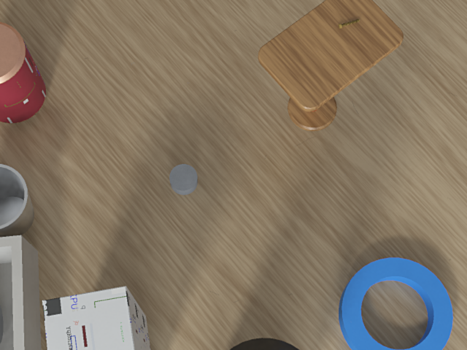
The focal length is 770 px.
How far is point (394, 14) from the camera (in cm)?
93.3
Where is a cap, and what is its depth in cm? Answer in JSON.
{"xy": [183, 179], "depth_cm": 84.5}
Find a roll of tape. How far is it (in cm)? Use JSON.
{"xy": [409, 277], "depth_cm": 81.0}
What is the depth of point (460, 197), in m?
0.863
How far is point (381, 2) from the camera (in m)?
0.938
